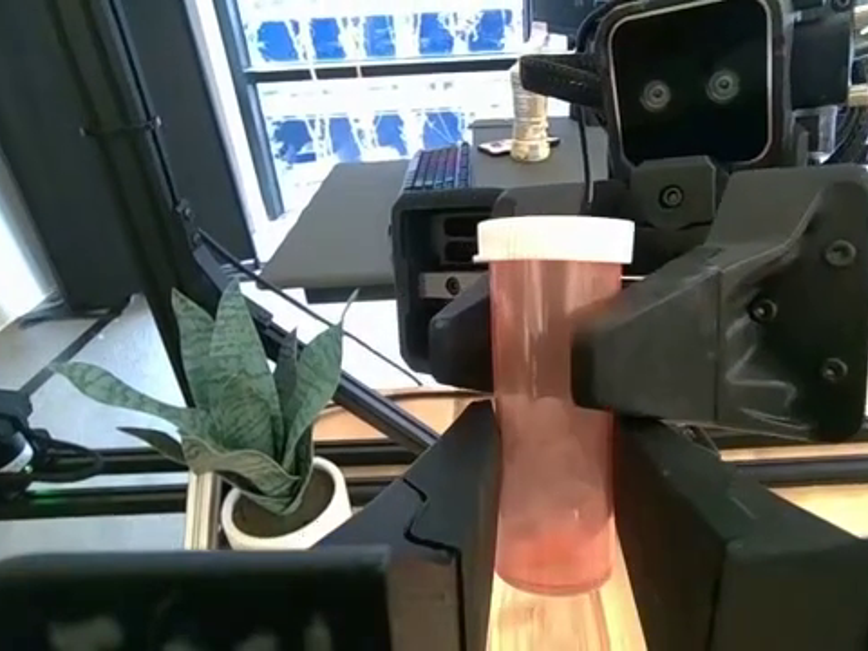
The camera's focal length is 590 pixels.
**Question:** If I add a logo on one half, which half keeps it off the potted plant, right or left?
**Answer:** right

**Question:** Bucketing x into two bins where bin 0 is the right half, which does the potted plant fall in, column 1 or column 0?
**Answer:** column 1

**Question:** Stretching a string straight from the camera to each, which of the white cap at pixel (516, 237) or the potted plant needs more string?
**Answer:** the potted plant

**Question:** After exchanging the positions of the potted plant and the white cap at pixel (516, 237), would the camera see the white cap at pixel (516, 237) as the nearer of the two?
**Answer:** no

